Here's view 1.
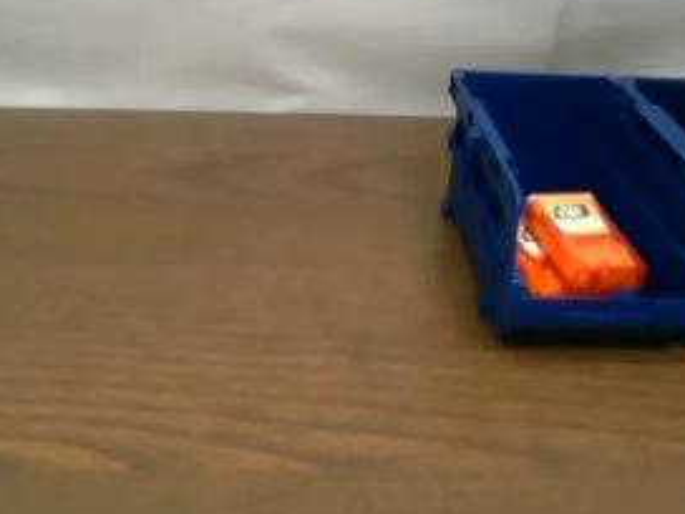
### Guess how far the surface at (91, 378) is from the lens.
0.355 metres

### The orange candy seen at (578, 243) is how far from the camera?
0.390 metres

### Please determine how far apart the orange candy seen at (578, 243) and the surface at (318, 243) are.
0.144 metres

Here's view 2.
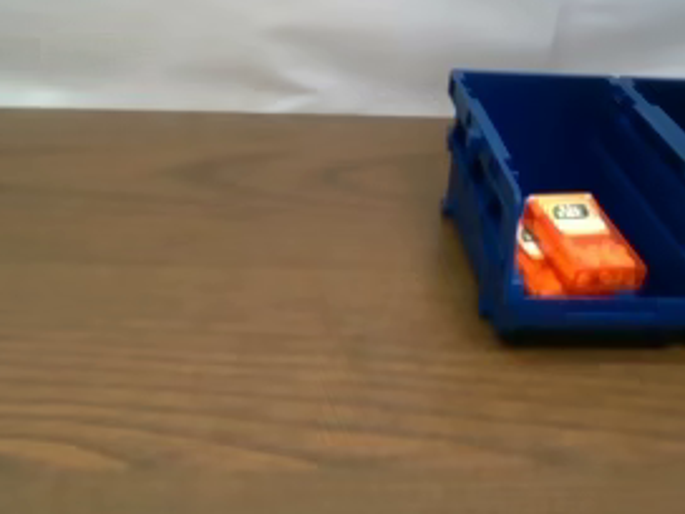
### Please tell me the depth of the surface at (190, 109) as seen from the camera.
0.608 metres

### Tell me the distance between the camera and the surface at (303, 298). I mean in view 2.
0.417 metres

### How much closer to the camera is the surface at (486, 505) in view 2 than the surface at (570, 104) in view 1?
0.168 metres

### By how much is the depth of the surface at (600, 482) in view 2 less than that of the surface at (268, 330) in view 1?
0.065 metres

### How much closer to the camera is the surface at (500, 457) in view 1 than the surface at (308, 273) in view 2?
0.104 metres

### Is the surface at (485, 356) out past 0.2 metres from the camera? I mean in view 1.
Yes

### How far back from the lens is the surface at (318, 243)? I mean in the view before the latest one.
0.464 metres

